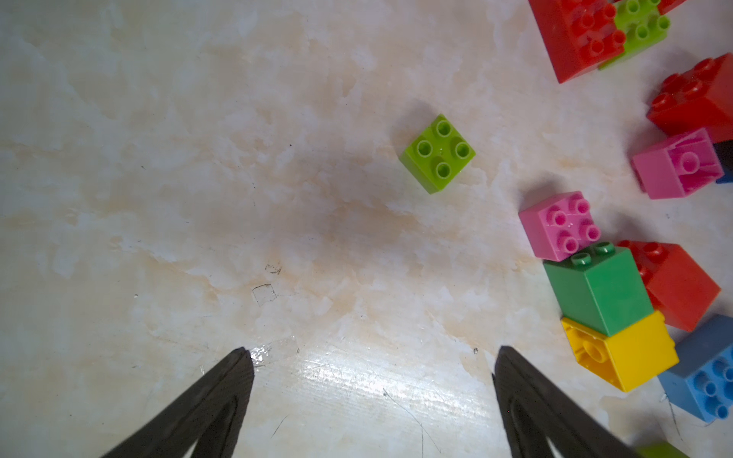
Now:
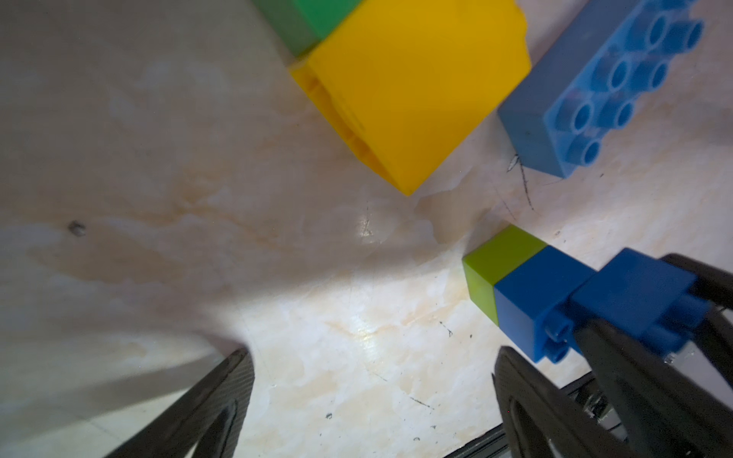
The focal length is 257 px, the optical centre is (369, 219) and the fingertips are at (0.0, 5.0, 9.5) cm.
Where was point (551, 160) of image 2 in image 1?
[693, 406]
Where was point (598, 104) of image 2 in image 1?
[719, 383]
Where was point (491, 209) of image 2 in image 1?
[648, 425]
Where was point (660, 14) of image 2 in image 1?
out of view
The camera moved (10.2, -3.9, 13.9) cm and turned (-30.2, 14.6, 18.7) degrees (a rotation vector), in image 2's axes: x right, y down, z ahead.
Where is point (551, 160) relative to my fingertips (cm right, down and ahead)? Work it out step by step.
In image 1: (693, 406)
Lens distortion: small
Corrected for the turn = (693, 406) rotated by (30.2, -14.6, -18.7) degrees = (553, 161)
Disparity in x = 553 - 551 = 2 px, too small to triangulate
Depth by eye ≈ 9.8 cm
Right of the camera ≈ 7.0 cm
Down from the camera ≈ -2.1 cm
Offset = (right, down, depth) - fingertips = (7.0, -2.1, 9.8) - (0.0, 5.0, 9.5) = (7.0, -7.1, 0.3) cm
Between the fingers? no
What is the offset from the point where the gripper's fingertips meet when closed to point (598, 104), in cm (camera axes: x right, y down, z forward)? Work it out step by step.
In image 1: (719, 383)
Lens distortion: small, but non-square pixels can throw off triangulation
Depth by eye ≈ 8.9 cm
Right of the camera ≈ 8.0 cm
Down from the camera ≈ -3.8 cm
Offset = (right, down, depth) - fingertips = (8.0, -3.8, 8.9) - (0.0, 5.0, 9.5) = (8.0, -8.8, -0.6) cm
Between the fingers? no
